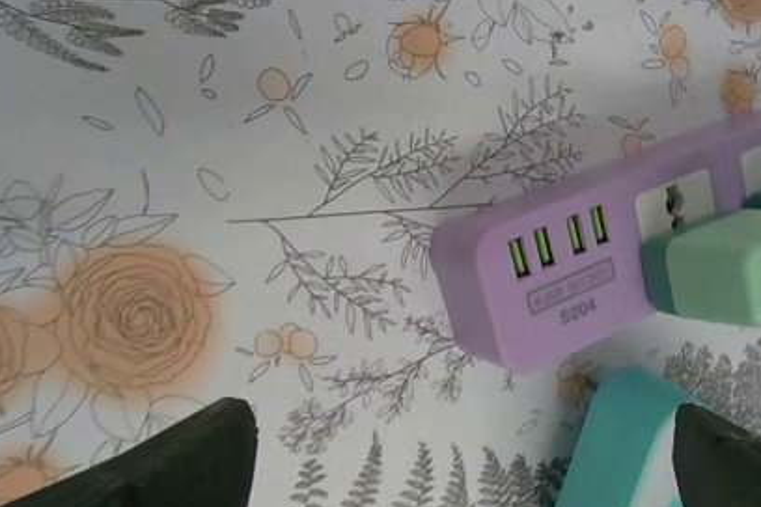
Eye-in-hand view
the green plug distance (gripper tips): 10.4cm
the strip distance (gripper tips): 9.4cm
